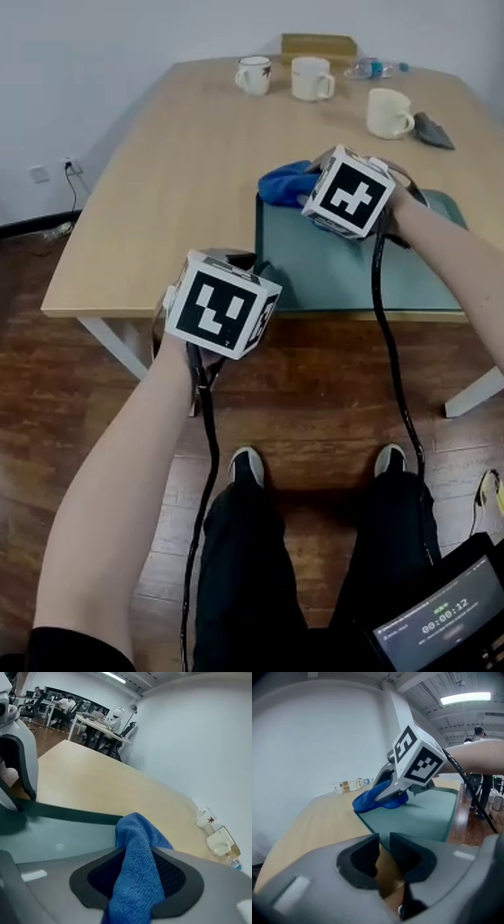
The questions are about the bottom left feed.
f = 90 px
I want to know how far the tray seen at 60,834 is from the camera. I need it in inches.
Answer:
From the lens, the tray seen at 60,834 is about 4 inches away.
is the surface at 108,829 nearer to camera compared to the surface at 202,747
Answer:
Yes.
Estimate the real-world distance between the surface at 133,753 and the tray seen at 60,834. I need it in inches.
Answer:
Between the surface at 133,753 and the tray seen at 60,834, the distance is 88 inches.
How far from the camera would you say the surface at 195,739 is? I need it in inches.
Answer:
By my estimate, the surface at 195,739 is 32 inches from the camera.
Need depth of the surface at 133,753 from the camera. I need it in inches.
Answer:
From where the picture was taken, the surface at 133,753 is about 81 inches away.
